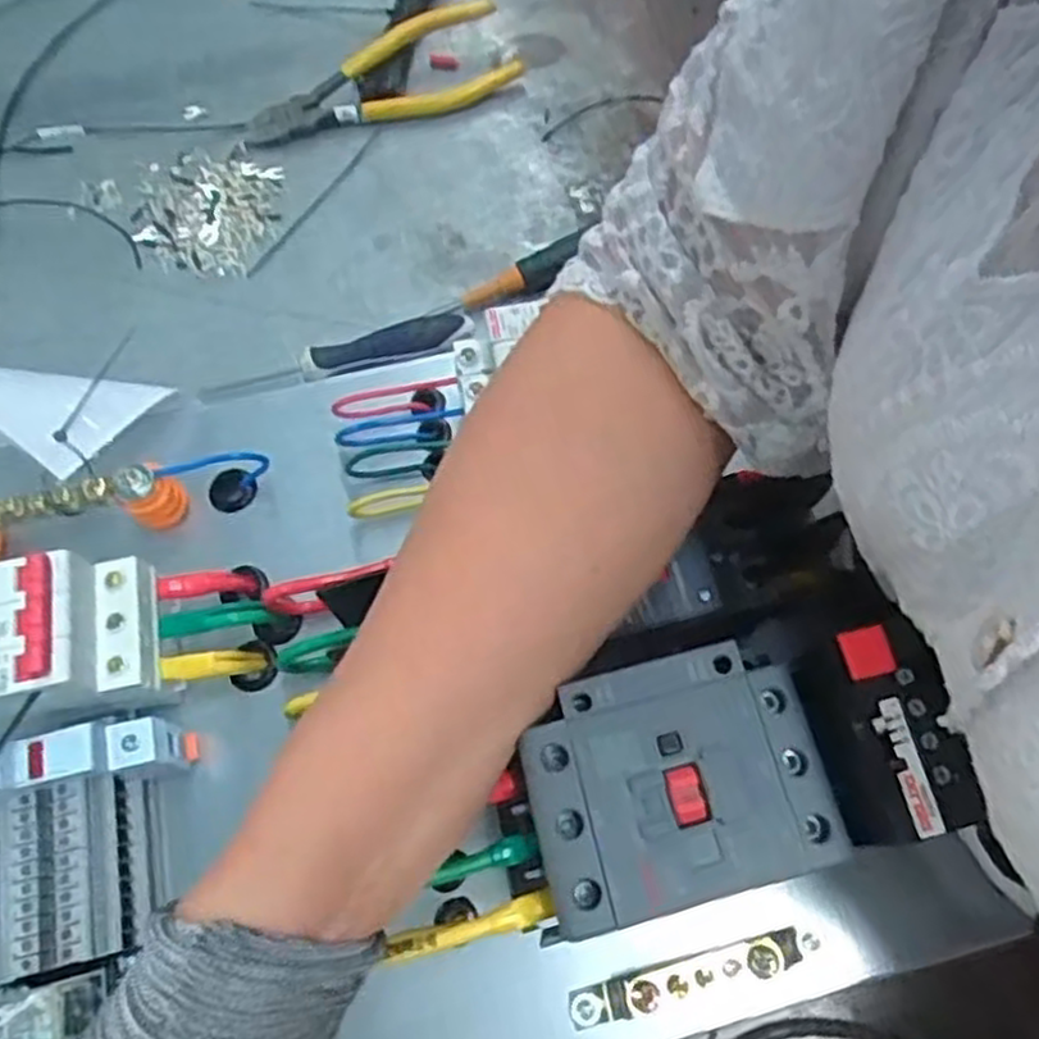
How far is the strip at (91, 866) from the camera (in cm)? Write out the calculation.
Edge pixels: (80, 777), (80, 968)
Physical size ≈ 7.2 cm
Apparent size = 968 − 777 = 191 px
Focal length ≈ 900 px
Depth = focal length × physical size / apparent size = 900 × 7.2 / 191 = 33.9 cm
